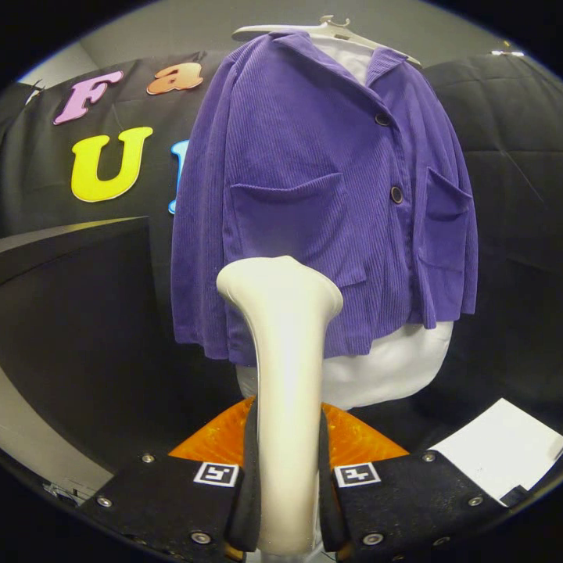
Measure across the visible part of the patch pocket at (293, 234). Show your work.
Actual size ≈ 13.6 cm
Opposite edges: (224, 242), (354, 228)
Size in pixels = √((354 - 224)² + (242 - 228)²) = 131 px
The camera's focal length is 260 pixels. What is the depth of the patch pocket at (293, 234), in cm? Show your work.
Depth = focal length × actual size / size in pixels = 260 × 13.6 / 131 = 27.0 cm
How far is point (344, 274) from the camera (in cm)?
26.2
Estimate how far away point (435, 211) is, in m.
0.26
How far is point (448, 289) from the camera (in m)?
0.30
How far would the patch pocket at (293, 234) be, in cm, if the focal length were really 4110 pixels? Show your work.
Depth = focal length × actual size / size in pixels = 4110 × 13.6 / 131 = 426.7 cm
